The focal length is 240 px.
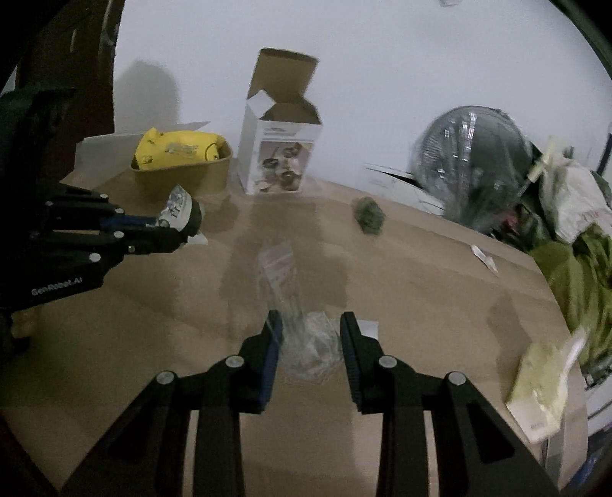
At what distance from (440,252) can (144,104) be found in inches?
31.21

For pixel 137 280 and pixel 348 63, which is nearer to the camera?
pixel 137 280

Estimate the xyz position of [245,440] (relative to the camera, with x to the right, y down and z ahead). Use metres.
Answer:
(-0.047, 0.135, 0.127)

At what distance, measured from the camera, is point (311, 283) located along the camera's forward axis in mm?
251

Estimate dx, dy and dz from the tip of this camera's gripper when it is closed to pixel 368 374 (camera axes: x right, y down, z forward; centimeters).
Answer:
(1.9, 0.6, -5.6)

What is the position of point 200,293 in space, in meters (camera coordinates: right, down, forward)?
(-0.107, 0.037, 0.211)

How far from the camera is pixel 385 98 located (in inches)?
20.11

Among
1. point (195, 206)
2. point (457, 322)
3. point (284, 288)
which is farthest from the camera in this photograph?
point (457, 322)

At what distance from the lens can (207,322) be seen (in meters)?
0.192

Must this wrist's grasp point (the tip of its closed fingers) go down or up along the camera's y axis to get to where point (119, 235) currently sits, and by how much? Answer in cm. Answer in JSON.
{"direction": "up", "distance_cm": 4.9}

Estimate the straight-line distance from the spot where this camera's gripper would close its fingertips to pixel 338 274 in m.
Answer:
0.144

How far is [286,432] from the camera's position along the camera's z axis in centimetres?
13.8

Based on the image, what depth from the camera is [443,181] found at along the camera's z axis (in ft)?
1.896

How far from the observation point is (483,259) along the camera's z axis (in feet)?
1.193

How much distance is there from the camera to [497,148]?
441 millimetres

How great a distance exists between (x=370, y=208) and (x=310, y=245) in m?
0.111

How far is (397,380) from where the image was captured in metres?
0.065

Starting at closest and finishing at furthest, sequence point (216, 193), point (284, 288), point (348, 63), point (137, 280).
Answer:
point (284, 288), point (137, 280), point (216, 193), point (348, 63)

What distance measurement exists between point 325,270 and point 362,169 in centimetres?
51.7

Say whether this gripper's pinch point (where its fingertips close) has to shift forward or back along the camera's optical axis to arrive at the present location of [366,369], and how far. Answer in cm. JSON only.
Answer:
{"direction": "back", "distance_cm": 5.4}

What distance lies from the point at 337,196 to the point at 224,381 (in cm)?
37.2

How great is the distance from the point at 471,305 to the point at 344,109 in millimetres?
554

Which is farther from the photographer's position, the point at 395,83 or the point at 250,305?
the point at 395,83

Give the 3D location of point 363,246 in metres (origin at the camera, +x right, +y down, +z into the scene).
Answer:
(0.073, -0.012, 0.316)

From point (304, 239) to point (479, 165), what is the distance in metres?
0.551

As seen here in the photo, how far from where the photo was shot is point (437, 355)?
208 millimetres
